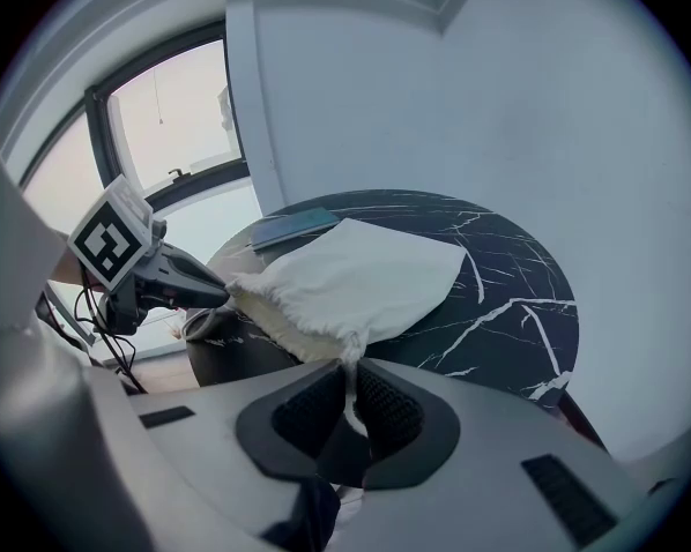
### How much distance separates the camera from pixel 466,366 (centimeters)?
13.1 cm.

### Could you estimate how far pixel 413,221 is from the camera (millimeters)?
390 mm.

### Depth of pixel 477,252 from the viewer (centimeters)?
26.7 cm.

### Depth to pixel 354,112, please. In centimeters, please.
58.2 cm.

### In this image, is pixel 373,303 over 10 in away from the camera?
No.

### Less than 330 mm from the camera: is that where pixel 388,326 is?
Yes.

